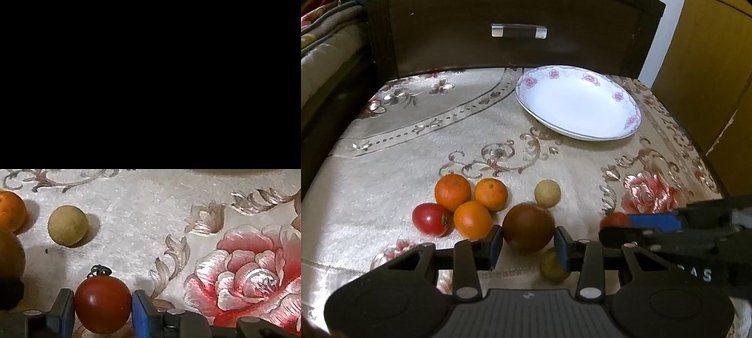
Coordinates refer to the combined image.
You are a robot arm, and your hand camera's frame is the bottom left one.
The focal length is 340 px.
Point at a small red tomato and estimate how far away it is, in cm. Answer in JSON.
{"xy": [103, 304], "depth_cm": 13.6}
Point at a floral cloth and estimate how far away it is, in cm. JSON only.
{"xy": [265, 282], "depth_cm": 16.6}
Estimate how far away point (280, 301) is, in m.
0.157
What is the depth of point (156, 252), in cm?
19.9
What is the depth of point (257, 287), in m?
0.167
